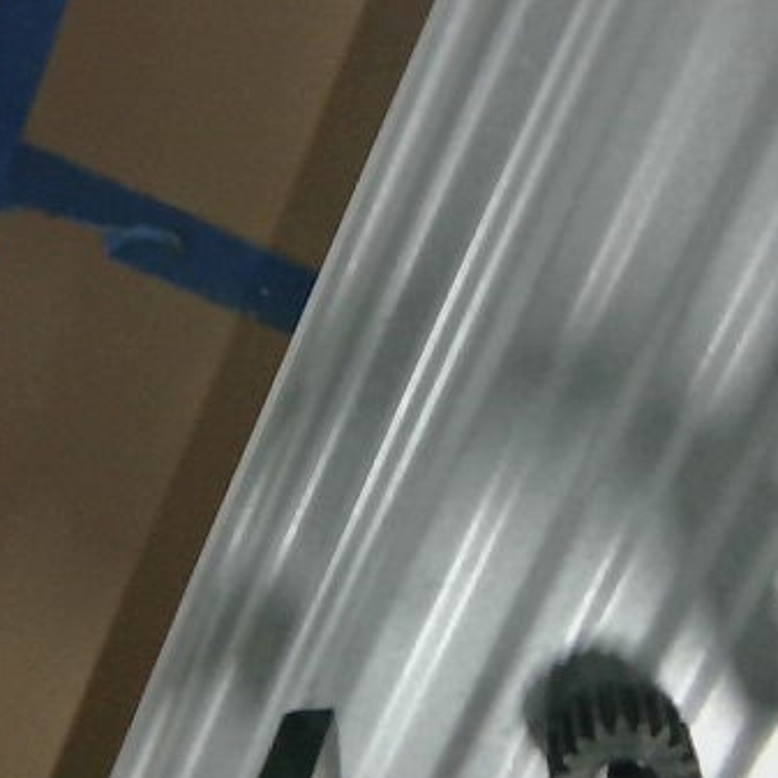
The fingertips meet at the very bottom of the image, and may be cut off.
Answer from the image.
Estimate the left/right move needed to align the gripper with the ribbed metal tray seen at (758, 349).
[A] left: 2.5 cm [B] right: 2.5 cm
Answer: B
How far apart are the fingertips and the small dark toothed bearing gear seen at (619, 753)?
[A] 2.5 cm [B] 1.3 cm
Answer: B
